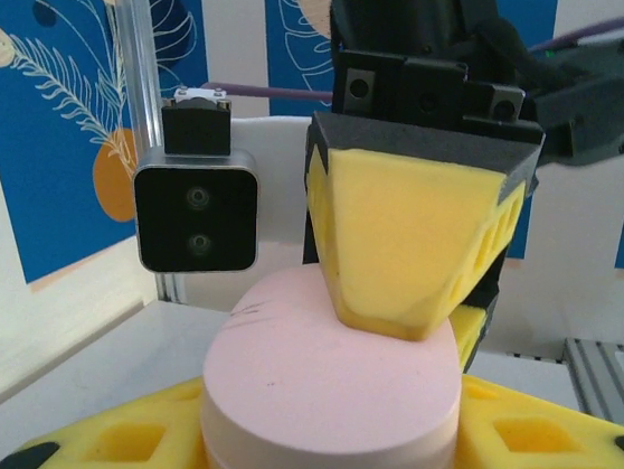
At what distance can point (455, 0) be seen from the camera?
18.9 centimetres

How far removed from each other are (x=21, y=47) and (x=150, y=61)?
0.699 ft

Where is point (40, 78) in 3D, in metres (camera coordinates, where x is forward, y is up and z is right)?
(0.616, 0.216, -0.376)

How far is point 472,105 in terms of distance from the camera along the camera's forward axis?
13.5 centimetres

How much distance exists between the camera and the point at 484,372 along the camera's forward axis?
604 millimetres

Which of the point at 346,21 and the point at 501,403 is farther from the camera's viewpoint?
the point at 346,21

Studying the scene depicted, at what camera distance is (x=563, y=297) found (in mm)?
660

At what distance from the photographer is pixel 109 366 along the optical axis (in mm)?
650

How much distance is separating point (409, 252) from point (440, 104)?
70mm

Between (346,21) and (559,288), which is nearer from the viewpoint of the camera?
(346,21)

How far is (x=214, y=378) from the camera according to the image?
6.5 centimetres

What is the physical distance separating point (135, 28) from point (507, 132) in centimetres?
76.9

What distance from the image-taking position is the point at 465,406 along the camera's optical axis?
0.073m

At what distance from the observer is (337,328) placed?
0.251 ft

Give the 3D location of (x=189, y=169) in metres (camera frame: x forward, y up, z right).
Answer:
(0.148, 0.022, -0.041)

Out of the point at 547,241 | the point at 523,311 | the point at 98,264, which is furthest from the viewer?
the point at 98,264

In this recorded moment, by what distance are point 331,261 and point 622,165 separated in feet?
2.170

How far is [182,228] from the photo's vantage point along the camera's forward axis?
157 mm

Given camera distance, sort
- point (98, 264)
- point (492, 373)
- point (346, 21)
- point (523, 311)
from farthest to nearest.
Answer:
1. point (98, 264)
2. point (523, 311)
3. point (492, 373)
4. point (346, 21)

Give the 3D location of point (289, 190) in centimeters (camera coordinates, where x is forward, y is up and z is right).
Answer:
(16.6, 1.6, -0.8)

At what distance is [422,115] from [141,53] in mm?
752

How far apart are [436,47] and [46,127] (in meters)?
0.622

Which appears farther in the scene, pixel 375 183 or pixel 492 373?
pixel 492 373
